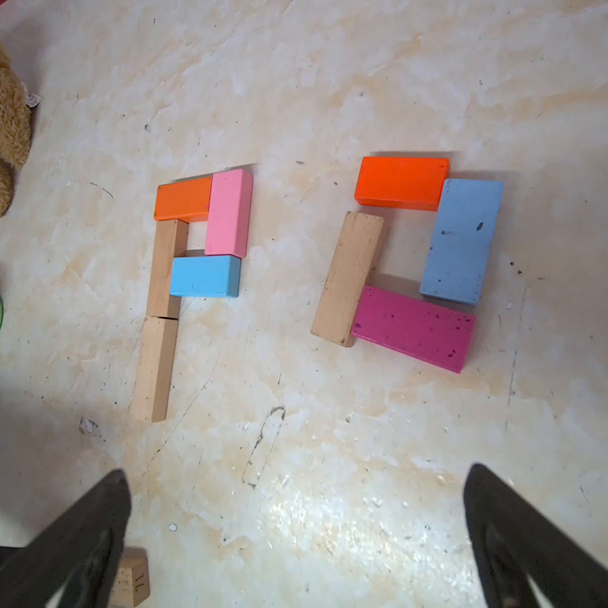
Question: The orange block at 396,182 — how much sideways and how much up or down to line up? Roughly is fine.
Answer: right 61 mm; up 55 mm

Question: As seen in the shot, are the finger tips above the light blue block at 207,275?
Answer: no

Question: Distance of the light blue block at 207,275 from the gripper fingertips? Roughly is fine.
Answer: approximately 184 mm

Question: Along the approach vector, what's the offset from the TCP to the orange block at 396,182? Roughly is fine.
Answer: approximately 145 mm

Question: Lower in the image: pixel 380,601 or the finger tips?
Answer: pixel 380,601

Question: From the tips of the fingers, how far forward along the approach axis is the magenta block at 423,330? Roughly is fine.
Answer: approximately 93 mm

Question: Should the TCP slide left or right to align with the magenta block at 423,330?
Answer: right

